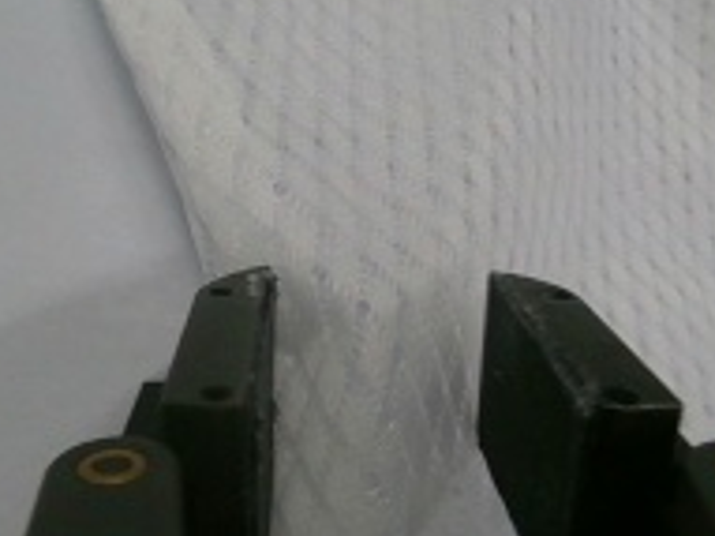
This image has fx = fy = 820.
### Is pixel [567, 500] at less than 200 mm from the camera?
Yes

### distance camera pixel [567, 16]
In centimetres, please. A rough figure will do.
17 cm

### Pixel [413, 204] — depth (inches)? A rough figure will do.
5 in

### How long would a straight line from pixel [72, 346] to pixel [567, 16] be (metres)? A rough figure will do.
0.12 m

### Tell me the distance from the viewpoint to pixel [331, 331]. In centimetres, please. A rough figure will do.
11 cm

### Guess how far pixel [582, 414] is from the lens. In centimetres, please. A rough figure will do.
7 cm

